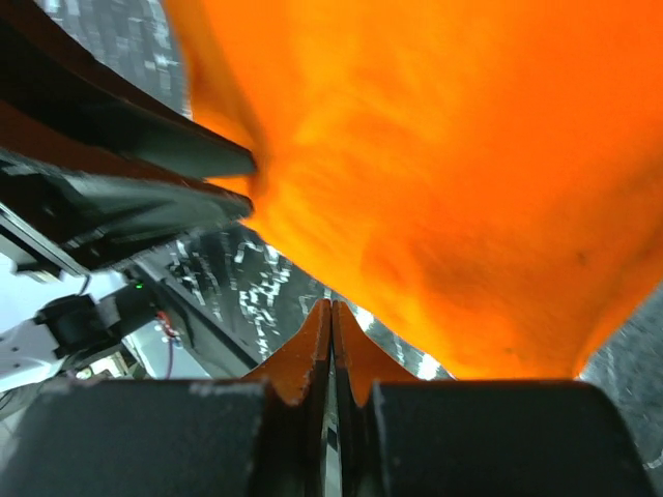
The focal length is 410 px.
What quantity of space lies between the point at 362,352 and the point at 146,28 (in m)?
0.280

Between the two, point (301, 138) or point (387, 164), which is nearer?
point (387, 164)

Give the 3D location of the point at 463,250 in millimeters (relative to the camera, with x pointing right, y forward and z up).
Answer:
(44, 138, 1)

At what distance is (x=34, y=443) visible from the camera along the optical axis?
0.031m

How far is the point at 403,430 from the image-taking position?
0.032 m

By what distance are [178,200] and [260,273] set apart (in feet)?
0.480

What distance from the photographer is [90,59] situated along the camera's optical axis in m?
0.170

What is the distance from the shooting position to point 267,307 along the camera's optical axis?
33.6cm

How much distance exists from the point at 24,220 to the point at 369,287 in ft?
0.443

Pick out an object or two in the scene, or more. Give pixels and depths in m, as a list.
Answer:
- cloth (445, 176): 0.133 m

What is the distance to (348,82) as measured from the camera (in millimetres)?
149

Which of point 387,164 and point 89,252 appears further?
point 89,252

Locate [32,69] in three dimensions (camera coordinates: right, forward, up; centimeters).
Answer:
(-11.9, 15.8, 7.2)

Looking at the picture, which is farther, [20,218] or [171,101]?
[171,101]

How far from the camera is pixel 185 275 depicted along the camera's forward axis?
45.5cm

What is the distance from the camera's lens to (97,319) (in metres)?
0.511

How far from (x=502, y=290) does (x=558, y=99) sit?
2.35 inches

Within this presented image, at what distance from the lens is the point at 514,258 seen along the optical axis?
128 millimetres
